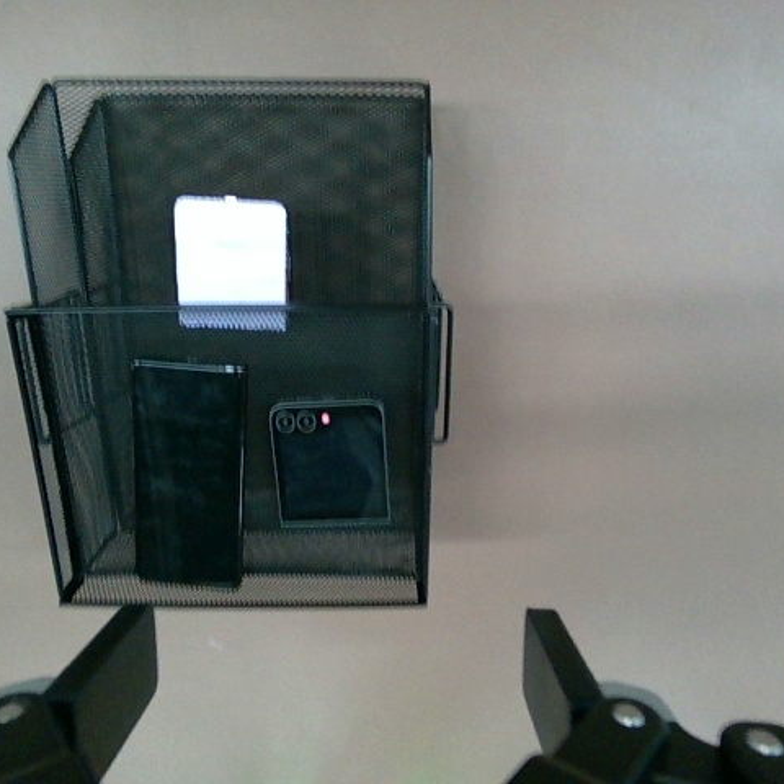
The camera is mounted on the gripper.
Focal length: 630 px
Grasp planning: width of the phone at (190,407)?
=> around 0.069 meters
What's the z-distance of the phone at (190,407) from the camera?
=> around 0.391 meters
